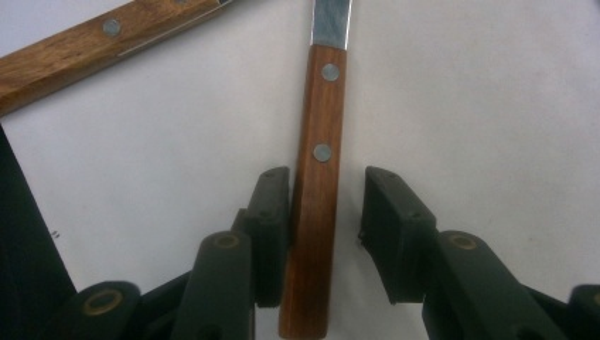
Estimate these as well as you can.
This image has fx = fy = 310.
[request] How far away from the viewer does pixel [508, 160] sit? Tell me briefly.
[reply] Roughly 4.3 in from the viewpoint.
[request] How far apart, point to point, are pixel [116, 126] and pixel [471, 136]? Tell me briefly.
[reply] Roughly 5.2 in in a straight line.
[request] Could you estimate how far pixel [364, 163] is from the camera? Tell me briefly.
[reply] Somewhere near 4.4 in.
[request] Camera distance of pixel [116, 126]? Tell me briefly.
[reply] Somewhere near 4.6 in.
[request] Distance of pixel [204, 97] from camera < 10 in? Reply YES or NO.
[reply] YES
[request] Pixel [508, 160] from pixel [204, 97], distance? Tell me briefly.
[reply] I'd say 4.5 in.
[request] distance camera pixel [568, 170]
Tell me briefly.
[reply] Estimated at 4.3 in.
